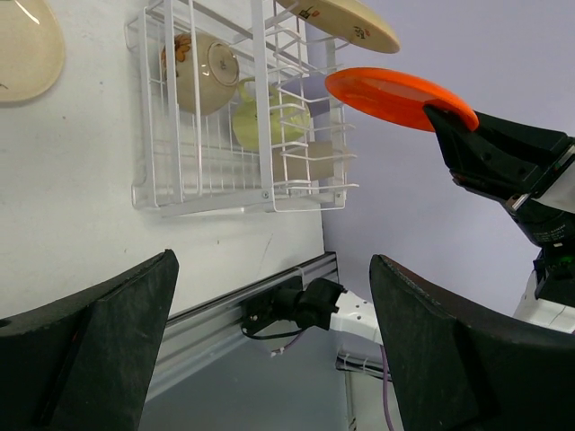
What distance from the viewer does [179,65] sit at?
465mm

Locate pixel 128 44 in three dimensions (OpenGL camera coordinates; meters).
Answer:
(-0.219, 0.242, -0.485)

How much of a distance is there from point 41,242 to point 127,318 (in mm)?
367

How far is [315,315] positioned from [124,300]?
1.853 ft

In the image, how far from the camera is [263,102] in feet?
1.12

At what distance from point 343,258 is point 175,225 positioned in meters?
0.55

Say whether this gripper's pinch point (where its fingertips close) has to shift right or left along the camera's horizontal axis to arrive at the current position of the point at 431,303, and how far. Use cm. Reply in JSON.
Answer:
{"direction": "right", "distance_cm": 4.3}

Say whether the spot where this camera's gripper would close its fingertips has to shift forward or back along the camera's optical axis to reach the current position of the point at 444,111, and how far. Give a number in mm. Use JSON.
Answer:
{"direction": "forward", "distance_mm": 193}

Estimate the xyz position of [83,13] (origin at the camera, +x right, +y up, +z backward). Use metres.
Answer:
(-0.254, 0.255, -0.435)

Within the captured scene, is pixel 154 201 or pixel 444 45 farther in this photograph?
pixel 444 45

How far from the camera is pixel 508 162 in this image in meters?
0.32

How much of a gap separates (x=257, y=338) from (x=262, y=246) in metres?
0.18

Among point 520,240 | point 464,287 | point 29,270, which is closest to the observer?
point 29,270

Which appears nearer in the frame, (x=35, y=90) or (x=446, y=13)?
(x=35, y=90)

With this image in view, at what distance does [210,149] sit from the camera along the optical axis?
0.61 metres

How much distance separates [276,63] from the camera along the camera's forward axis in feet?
2.33

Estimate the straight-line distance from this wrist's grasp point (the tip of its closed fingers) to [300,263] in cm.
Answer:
69.4

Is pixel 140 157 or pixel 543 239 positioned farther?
pixel 140 157

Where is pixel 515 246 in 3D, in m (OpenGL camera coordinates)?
(0.484, -0.061, -0.736)

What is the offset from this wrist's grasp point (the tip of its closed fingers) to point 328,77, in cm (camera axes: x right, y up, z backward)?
(4.6, 15.2, -18.6)

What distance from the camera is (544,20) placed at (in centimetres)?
65.9

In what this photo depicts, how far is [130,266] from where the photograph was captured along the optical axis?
48.1 cm

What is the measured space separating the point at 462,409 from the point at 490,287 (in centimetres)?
82.2

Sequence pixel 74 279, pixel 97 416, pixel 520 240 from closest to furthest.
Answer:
pixel 97 416
pixel 74 279
pixel 520 240

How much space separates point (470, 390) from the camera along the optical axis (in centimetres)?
6.8

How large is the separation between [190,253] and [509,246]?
0.65 meters

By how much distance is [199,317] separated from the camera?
574mm
